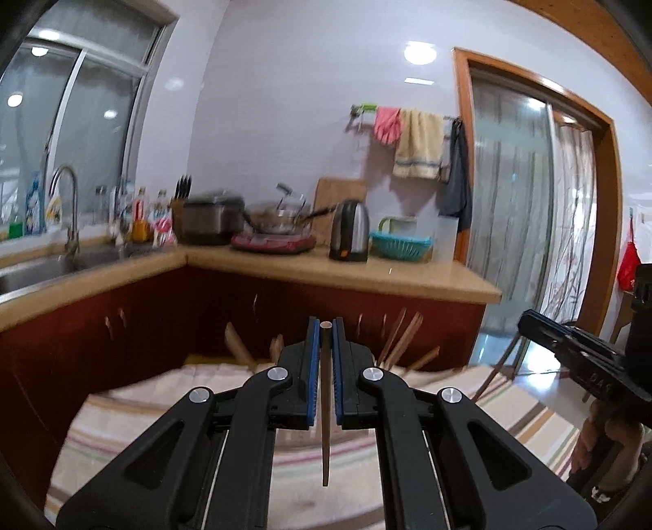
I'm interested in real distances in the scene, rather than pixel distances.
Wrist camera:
**Checking: how far is the spot at pixel column 426, row 263 from the spot at pixel column 221, row 153?**
~133.8 cm

**Checking: how far is the spot at pixel column 369, row 268 from the spot at pixel column 386, row 89?**
~101.6 cm

**Checking: how far is the spot at pixel column 479, row 257 from the spot at pixel column 132, row 124?**
~231.1 cm

**What is the depth value of the spot at pixel column 426, row 263?**
~103.3 cm

**Is the spot at pixel column 369, row 268 or the spot at pixel column 386, row 89 the nearer one?**
the spot at pixel column 369, row 268

